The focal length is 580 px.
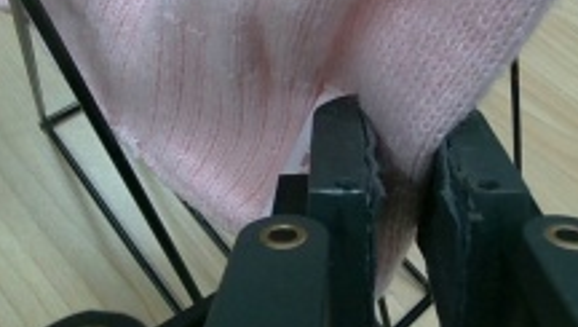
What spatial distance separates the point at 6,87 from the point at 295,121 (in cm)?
23.7

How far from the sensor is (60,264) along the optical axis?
0.895ft

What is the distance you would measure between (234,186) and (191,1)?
0.055 metres

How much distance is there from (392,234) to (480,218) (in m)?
0.032

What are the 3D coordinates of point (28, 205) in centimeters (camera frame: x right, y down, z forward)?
(-12.0, 1.8, 28.5)

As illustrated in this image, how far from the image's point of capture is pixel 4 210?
283mm

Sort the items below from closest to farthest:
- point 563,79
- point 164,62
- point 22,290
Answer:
point 164,62 < point 22,290 < point 563,79

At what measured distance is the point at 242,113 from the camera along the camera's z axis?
14.0cm

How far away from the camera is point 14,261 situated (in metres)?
0.273

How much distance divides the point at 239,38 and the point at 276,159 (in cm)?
3.9

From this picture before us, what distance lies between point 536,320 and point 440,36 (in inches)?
1.66

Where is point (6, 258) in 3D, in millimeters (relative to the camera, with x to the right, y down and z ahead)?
(-124, 41, 273)

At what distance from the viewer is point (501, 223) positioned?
76 mm

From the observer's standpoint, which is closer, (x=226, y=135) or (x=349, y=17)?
(x=349, y=17)

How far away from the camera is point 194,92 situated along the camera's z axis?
14.4 centimetres

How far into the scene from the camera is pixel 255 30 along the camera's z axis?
111 mm

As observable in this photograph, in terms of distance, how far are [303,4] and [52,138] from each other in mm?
238

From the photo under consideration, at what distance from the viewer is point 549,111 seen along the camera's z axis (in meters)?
0.326

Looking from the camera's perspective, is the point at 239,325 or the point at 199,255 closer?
the point at 239,325

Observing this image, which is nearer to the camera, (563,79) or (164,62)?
(164,62)

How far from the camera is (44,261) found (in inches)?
10.75

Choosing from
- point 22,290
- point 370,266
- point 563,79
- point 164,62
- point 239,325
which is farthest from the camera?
point 563,79

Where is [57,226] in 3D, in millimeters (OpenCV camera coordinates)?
(-105, 28, 281)
